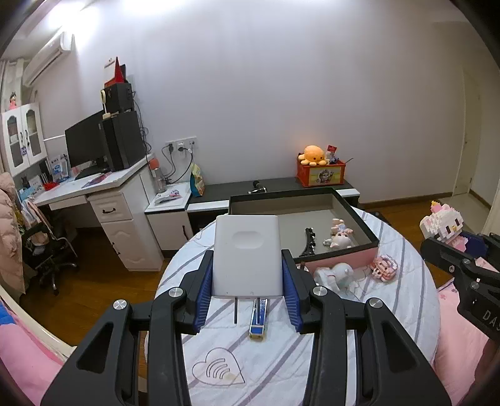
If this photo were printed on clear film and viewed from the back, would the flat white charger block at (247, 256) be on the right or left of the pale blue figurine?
right
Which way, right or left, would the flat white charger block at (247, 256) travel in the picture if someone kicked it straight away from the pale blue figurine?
left
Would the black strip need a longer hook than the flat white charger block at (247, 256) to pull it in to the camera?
yes
